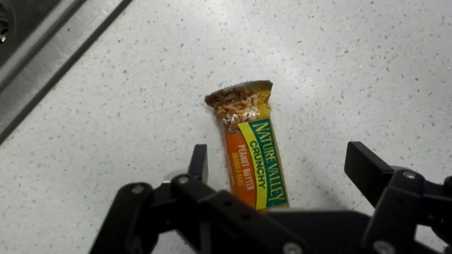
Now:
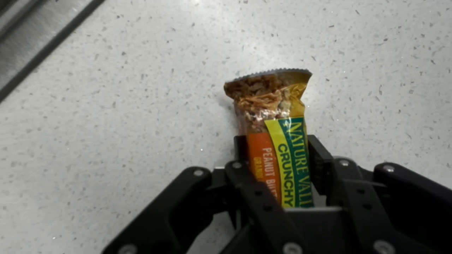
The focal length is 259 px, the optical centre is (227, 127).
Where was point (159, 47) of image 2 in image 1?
[154, 65]
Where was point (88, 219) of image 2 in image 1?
[101, 209]
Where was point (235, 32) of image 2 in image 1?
[217, 50]
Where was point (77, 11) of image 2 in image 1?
[85, 37]
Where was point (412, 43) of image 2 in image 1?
[369, 53]
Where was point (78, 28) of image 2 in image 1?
[87, 51]
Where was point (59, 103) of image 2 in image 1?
[74, 115]
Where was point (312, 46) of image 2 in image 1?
[283, 60]
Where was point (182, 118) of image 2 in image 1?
[175, 124]
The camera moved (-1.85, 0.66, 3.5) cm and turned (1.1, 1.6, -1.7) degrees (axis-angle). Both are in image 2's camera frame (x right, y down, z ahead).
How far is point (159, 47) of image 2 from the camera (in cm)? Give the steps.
In image 1: (154, 65)
Lens distortion: small
With the camera's turn undone = (154, 65) rotated by (-1.1, -1.6, 1.7) degrees = (148, 67)
Parallax in y = 67 − 47 = 20 px
Pixels from centre = 67 − 127 = -60 px
Depth = (focal length × move down − pixels from centre × move ahead) ÷ parallax = (259 × 0.66 − (-60) × 3.5) ÷ 20 = (170.94 − (-210)) ÷ 20 = 380.94 ÷ 20 = 19.0 cm
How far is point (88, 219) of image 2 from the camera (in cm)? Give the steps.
In image 1: (101, 209)
Lens distortion: small
With the camera's turn undone = (101, 209) rotated by (-1.1, -1.6, 1.7) degrees = (89, 212)
Parallax in y = 212 − 219 = -7 px, too small to triangulate
Estimated depth ≈ 17.7 cm
